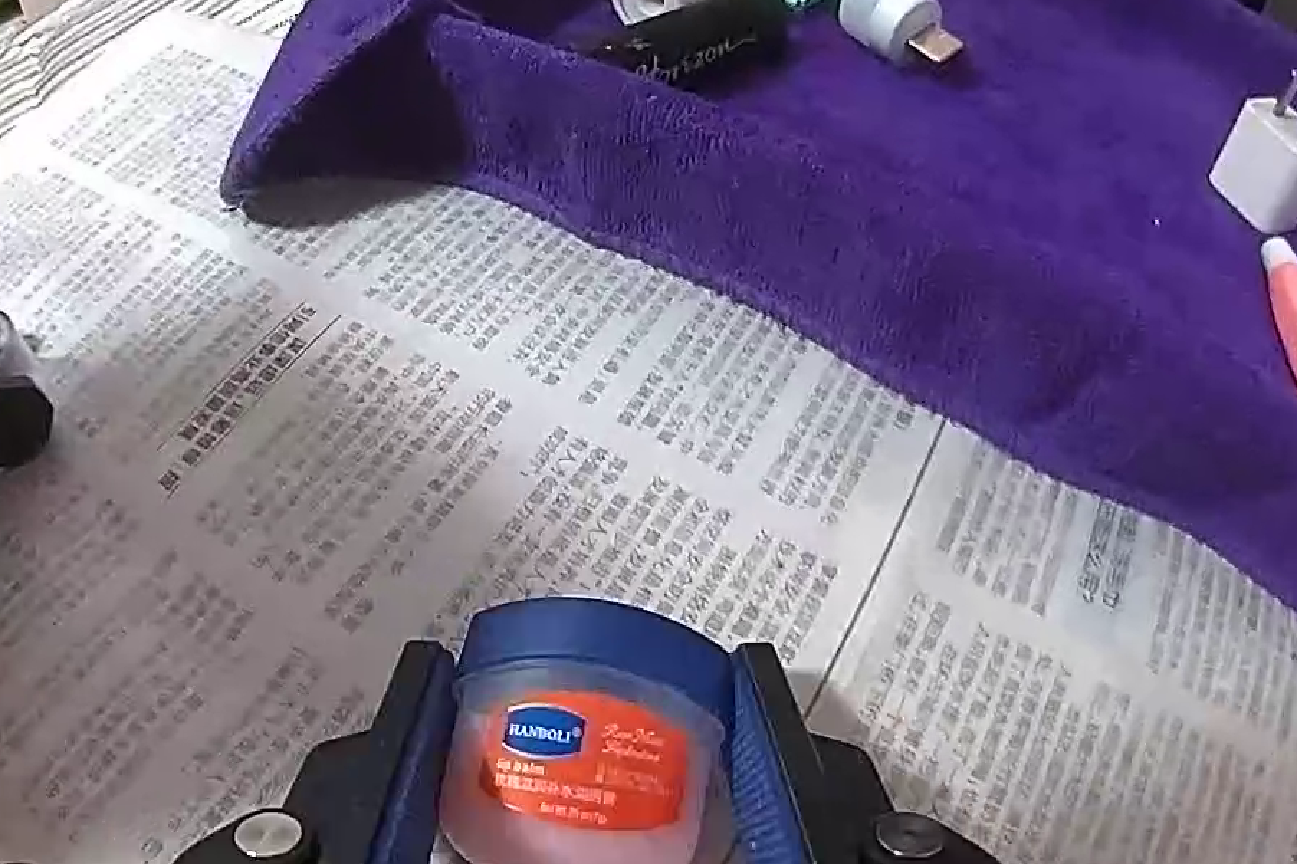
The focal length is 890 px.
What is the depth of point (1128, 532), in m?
0.14
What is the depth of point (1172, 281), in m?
0.17
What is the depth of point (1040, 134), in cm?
20.5
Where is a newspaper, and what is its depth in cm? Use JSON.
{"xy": [383, 420], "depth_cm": 15.7}
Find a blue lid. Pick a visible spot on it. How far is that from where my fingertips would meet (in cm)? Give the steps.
Where the fingertips would meet: pixel (596, 686), depth: about 12.9 cm
Blue lid: pixel (614, 634), depth: about 11.0 cm
Ahead = object depth - fingertip depth = 11.0 - 12.9 = -1.9 cm
Right of the fingertips: about 0.2 cm
Down from the fingertips: about -1.2 cm
Straight-line distance = sqrt(ahead^2 + right^2 + down^2) = sqrt((-1.9)^2 + 0.2^2 + (-1.2)^2) = 2.3 cm
